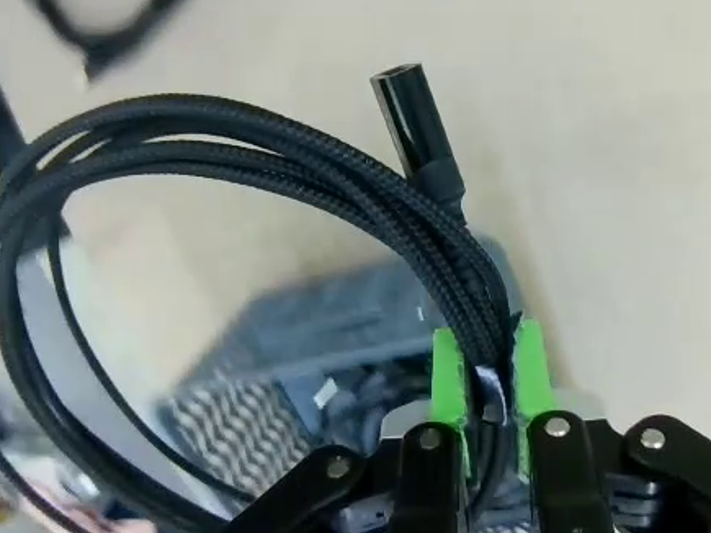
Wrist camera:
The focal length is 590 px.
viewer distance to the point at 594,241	36 cm.
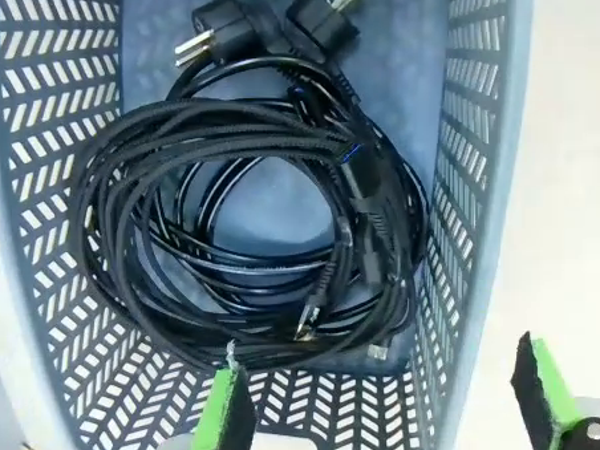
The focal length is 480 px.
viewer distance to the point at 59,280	25 cm.
